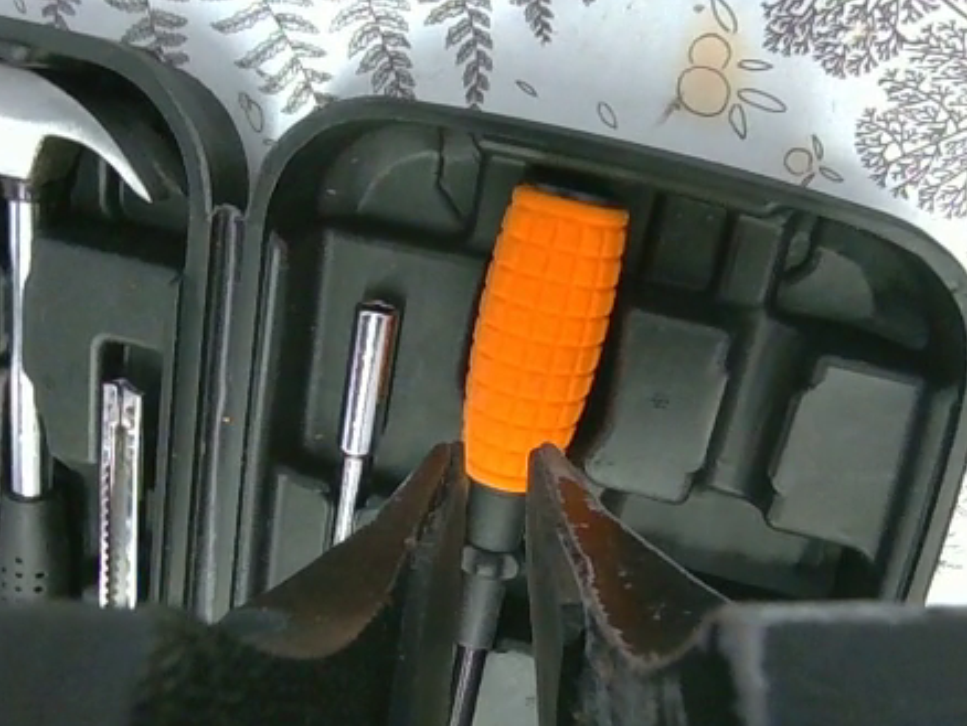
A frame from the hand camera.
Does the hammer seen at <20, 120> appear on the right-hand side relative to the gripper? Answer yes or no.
no
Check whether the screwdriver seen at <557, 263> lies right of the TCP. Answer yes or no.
yes
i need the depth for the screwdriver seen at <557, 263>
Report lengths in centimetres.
16.3 cm
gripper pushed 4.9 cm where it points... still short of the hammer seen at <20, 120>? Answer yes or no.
yes
